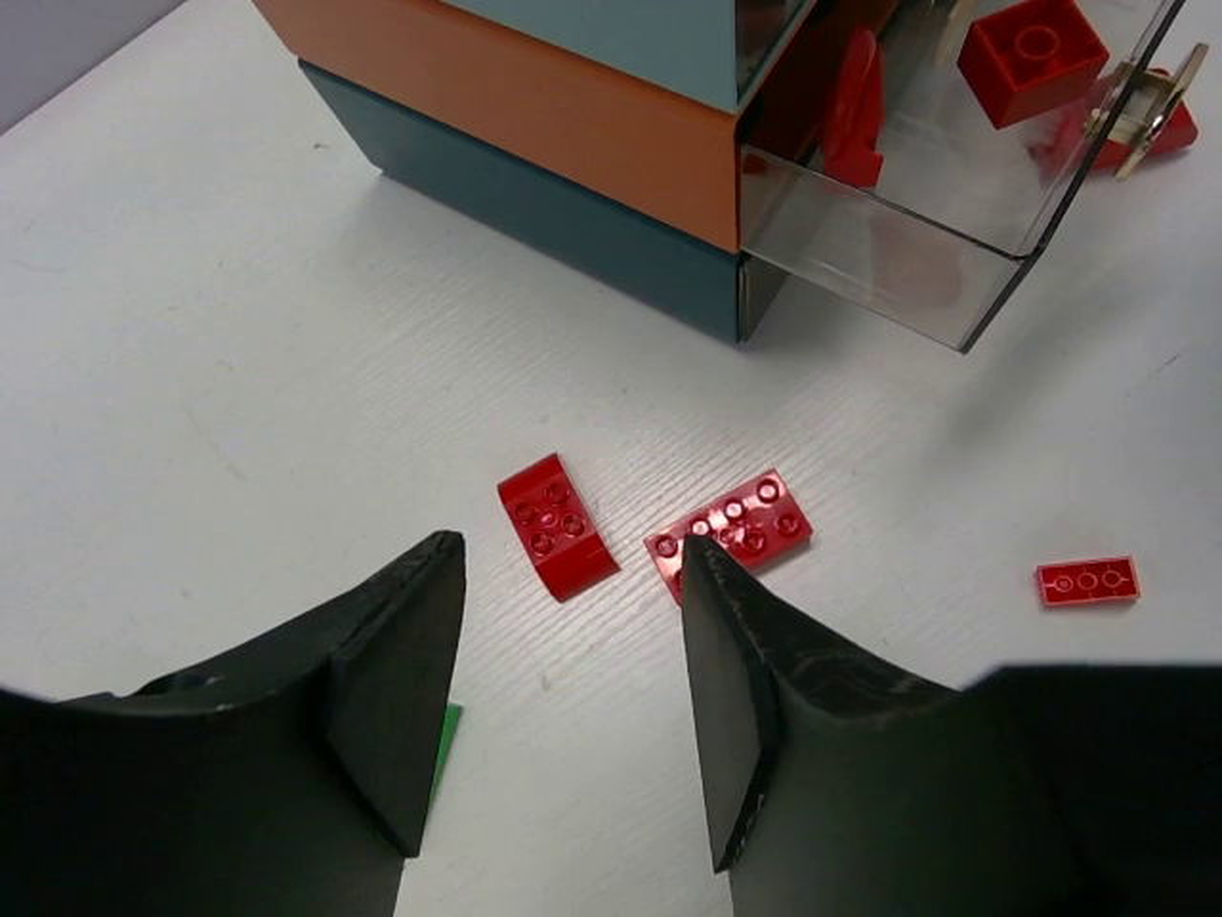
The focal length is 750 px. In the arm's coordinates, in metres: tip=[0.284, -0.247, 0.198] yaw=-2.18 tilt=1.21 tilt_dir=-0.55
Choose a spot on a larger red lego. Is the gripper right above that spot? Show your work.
Larger red lego: pixel (1033, 56)
Spot straight below the gripper: (657, 637)
Error right in the image ≈ 0.139 m
Error up in the image ≈ 0.174 m
Image right, in the arm's axes = (cos(yaw), sin(yaw)) = (cos(-2.18), sin(-2.18)) = (-0.572, -0.820)
Image up, in the arm's axes = (-sin(yaw), cos(yaw)) = (0.820, -0.572)
Move = error right × image right + error up × image up = 0.139 × (-0.572, -0.820) + 0.174 × (0.820, -0.572) = (0.063, -0.214) m
New position = tip + move = (0.284, -0.247) + (0.063, -0.214) = (0.347, -0.461) m
Distance to move = √(0.063² + (-0.214)²) = 0.223 m
Lined up (within 0.02 m)? 0.223 ≥ 0.02, so no
